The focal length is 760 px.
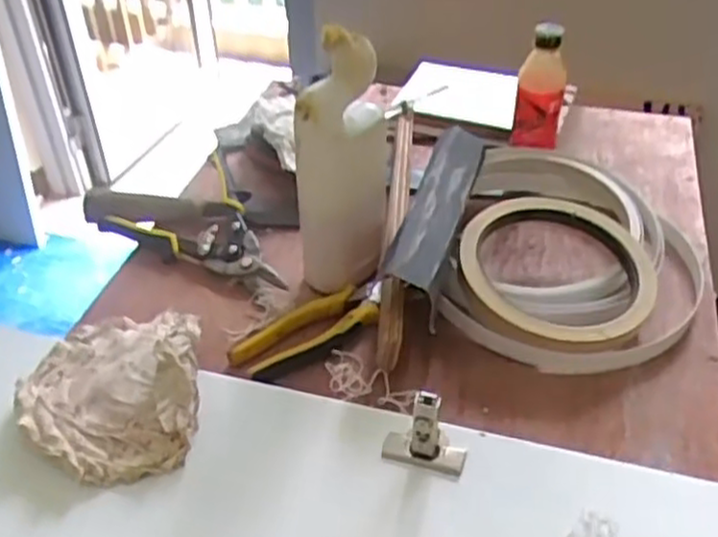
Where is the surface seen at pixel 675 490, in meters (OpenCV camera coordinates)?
(0.234, 0.165, 0.566)

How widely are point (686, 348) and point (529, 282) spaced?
0.515ft

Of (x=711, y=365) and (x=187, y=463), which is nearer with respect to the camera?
(x=187, y=463)

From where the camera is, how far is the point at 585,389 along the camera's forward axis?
678mm

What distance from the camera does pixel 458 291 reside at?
73.4 centimetres

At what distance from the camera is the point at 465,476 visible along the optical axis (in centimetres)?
57.9

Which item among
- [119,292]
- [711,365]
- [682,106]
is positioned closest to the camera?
[711,365]

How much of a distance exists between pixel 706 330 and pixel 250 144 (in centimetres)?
58.6

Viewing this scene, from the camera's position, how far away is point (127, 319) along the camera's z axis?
72.1cm

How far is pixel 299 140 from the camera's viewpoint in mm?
678

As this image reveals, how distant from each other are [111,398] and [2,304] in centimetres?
142.7

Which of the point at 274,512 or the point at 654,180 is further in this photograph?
the point at 654,180

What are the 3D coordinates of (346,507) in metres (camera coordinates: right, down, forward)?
(-0.010, 0.181, 0.577)

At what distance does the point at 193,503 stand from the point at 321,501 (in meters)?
0.097

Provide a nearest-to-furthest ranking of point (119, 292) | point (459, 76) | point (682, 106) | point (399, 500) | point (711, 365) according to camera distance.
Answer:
point (399, 500) → point (711, 365) → point (119, 292) → point (459, 76) → point (682, 106)

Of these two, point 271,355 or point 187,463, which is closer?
point 187,463

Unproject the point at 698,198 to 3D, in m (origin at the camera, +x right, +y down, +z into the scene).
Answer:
(0.389, -0.081, 0.876)

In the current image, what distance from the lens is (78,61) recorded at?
2.258 m

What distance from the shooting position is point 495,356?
2.330ft

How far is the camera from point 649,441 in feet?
2.072

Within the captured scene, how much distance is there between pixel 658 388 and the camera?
0.675 metres

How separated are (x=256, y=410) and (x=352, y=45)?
320mm

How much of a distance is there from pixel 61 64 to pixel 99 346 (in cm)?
176.6
